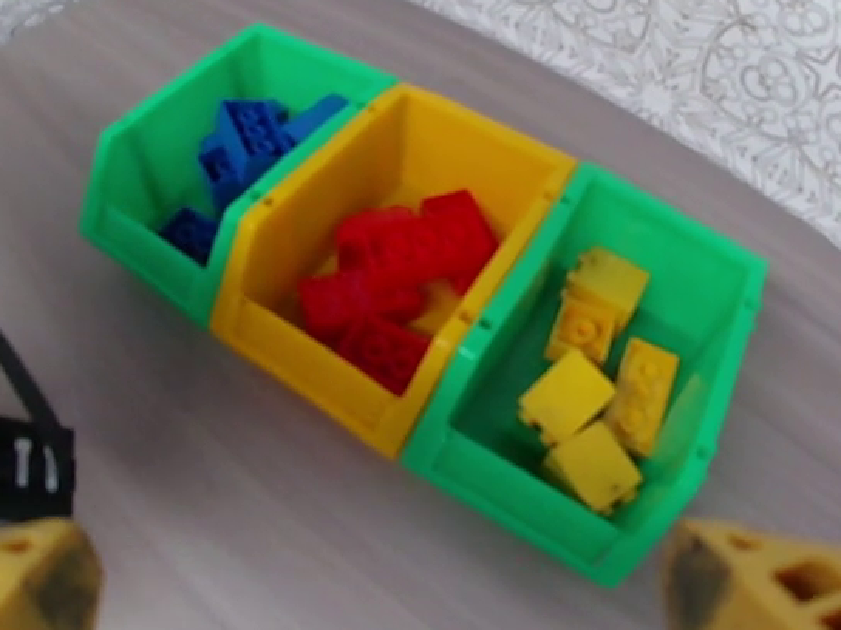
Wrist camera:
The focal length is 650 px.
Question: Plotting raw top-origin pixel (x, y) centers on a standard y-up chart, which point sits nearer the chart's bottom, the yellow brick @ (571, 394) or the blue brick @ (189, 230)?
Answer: the blue brick

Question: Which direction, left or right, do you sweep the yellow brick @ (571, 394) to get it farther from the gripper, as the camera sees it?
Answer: right

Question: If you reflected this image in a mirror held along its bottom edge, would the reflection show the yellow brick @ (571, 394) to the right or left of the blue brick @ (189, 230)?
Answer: right

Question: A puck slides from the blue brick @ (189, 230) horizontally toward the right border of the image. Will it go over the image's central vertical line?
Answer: yes

